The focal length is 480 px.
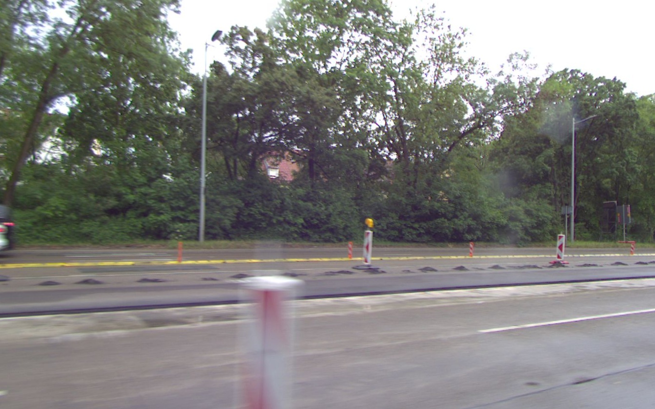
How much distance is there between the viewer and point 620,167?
1746 inches

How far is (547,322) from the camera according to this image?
774 cm

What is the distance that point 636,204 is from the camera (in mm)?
46752

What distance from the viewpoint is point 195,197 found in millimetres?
24466

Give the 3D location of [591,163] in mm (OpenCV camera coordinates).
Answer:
(27684, -4125, 52131)

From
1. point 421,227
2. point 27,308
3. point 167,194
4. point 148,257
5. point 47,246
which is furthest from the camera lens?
point 421,227

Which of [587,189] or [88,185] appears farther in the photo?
[587,189]

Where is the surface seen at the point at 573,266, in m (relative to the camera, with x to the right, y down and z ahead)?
(9.24, 2.26, 18.48)

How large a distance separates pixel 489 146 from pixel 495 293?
117 feet

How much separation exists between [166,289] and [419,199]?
79.1ft

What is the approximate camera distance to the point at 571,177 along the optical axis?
1765 inches

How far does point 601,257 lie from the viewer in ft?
80.5

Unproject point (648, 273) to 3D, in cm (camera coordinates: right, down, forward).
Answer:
(1141, 237, 1754)

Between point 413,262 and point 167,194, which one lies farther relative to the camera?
point 167,194

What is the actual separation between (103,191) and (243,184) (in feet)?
23.7

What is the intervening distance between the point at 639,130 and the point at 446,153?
2538cm

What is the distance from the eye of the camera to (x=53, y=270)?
11.9 meters

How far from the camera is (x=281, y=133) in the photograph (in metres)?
27.5

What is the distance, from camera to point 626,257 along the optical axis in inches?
1000

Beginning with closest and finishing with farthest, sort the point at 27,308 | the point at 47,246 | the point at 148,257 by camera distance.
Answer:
the point at 27,308 → the point at 148,257 → the point at 47,246

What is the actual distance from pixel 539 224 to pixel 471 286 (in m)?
29.2

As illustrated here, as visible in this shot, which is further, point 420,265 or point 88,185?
point 88,185

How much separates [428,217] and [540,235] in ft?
44.3
